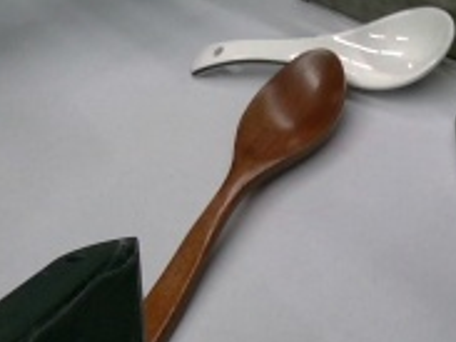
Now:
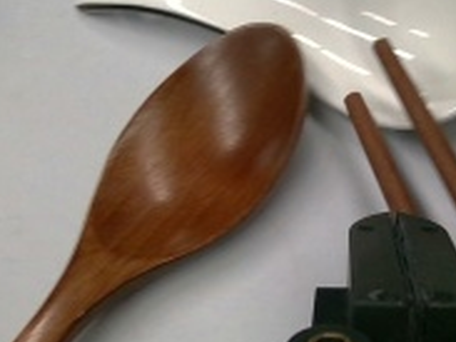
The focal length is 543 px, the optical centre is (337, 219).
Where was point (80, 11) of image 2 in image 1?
[194, 75]
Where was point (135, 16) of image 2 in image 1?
[229, 71]
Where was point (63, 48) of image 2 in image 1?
[188, 94]
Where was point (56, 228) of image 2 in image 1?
[210, 171]
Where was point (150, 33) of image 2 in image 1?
[240, 79]
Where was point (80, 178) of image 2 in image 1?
[218, 148]
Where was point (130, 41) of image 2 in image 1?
[229, 84]
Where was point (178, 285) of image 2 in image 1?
[290, 181]
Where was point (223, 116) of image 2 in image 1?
[304, 88]
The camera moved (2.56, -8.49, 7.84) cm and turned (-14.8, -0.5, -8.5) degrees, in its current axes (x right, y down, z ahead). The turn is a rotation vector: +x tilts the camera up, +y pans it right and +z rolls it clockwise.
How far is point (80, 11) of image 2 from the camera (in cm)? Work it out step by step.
In image 1: (194, 75)
Lens distortion: small
Corrected for the turn = (194, 75) rotated by (14.8, 0.5, 8.5) degrees = (219, -112)
Parallax in x = 219 - 80 = 139 px
Pixels from centre = 219 - 337 = -118 px
Depth = (focal length * move right - pixels from centre * move ahead) / parallax = (543 * 2.56 - (-118) * 7.84) / 139 = (1390.08 - (-925.12)) / 139 = 2315.2 / 139 = 16.7 cm
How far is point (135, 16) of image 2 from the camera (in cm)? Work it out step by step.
In image 1: (229, 71)
Lens distortion: small
Corrected for the turn = (229, 71) rotated by (14.8, 0.5, 8.5) degrees = (258, -111)
Parallax in y = -111 - 16 = -127 px
Pixels from centre = -111 - 219 = -330 px
Depth = (focal length * move down - pixels from centre * move ahead) / parallax = (543 * (-8.49) - (-330) * 7.84) / (-127) = (-4610.07 - (-2587.2)) / (-127) = -2022.87 / (-127) = 15.9 cm
